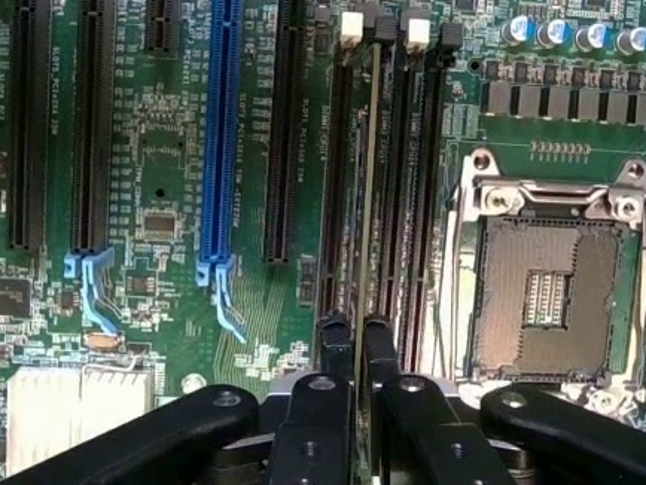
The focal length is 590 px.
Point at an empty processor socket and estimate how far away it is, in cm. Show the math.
Position in the image: (554, 284)
Endpoints: (541, 380), (553, 219)
Span in the image = √((553 - 541)² + (380 - 219)²) = 161 px
Real span ≈ 5.8 cm
Depth = focal length × real span / span in the image = 590 × 5.8 / 161 = 21.3 cm
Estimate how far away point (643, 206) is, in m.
0.203
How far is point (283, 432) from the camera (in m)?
0.091
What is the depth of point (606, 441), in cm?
8.9
